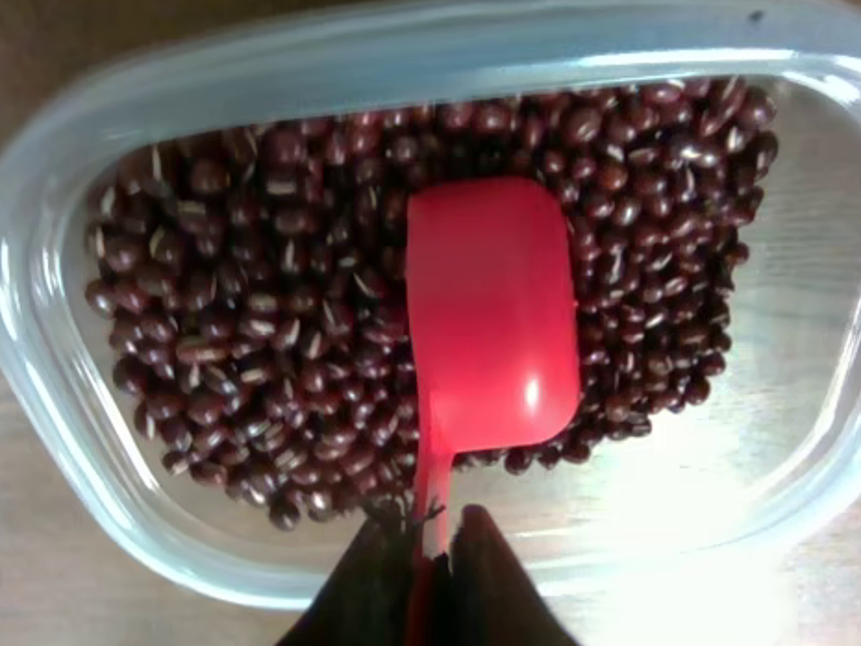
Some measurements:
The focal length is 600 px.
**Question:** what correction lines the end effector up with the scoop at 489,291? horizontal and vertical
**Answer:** 0.01 m to the right; 0.03 m up

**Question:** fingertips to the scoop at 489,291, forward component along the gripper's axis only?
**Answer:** About 0.03 m

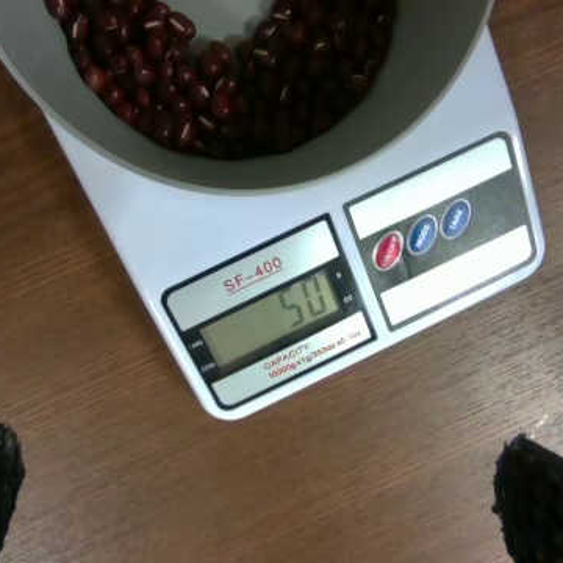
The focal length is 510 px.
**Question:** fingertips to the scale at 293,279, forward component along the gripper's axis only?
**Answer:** About 0.10 m

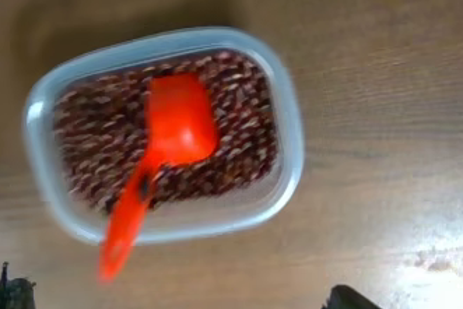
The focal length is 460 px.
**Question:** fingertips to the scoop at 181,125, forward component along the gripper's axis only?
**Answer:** About 0.18 m

